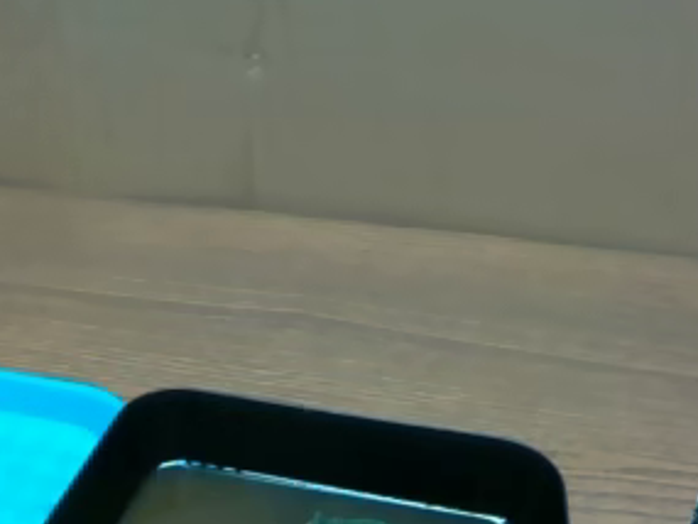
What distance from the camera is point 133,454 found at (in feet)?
1.149

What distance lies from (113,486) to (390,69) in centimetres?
37.6

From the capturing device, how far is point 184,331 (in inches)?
18.96

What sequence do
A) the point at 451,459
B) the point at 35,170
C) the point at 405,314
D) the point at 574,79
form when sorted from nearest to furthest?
the point at 451,459 < the point at 405,314 < the point at 574,79 < the point at 35,170

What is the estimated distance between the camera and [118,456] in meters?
0.338

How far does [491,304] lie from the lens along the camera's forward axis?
0.535 metres

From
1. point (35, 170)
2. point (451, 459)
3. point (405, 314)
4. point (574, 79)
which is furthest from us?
point (35, 170)

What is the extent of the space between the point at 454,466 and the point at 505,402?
10.1 centimetres

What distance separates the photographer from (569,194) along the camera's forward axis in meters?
0.621

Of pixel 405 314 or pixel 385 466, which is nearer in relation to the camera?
pixel 385 466

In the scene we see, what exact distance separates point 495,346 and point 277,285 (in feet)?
0.494

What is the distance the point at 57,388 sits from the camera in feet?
1.305

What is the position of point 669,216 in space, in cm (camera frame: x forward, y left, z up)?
(62.0, -24.3, 3.5)

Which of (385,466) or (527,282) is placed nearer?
(385,466)

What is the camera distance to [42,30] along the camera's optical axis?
2.001ft

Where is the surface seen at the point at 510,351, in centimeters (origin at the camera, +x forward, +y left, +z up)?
(48.5, -9.6, -5.3)

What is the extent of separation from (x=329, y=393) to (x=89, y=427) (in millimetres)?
127

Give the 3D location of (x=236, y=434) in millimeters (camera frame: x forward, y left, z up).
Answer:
(359, 51, -78)

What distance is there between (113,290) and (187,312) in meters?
0.057

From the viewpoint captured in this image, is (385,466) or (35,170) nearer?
(385,466)

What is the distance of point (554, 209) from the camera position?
628 mm

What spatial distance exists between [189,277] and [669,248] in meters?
0.369

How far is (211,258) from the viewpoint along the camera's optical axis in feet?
1.882
